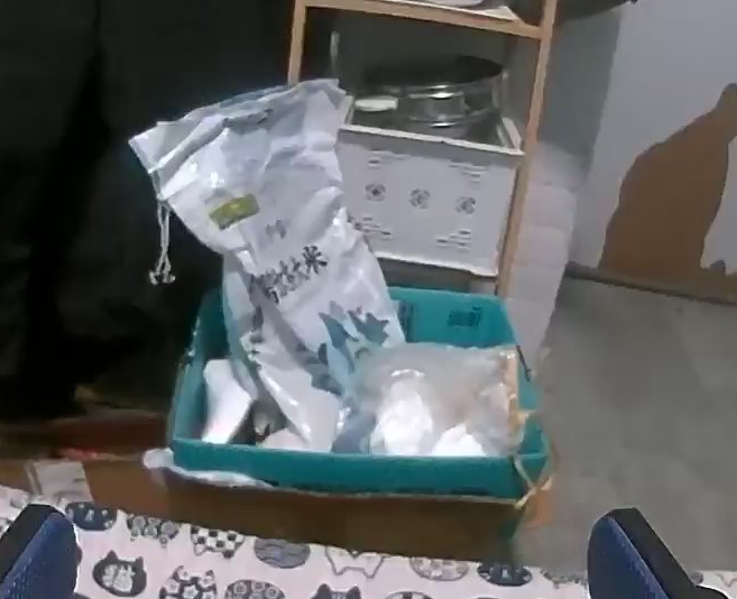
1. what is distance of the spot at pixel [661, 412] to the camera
51.1 inches
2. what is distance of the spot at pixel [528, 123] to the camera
30.8 inches
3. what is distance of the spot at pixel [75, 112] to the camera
24.3 inches
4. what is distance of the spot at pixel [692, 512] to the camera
41.6 inches
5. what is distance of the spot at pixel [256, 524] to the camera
25.0 inches
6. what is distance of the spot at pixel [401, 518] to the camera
25.1 inches
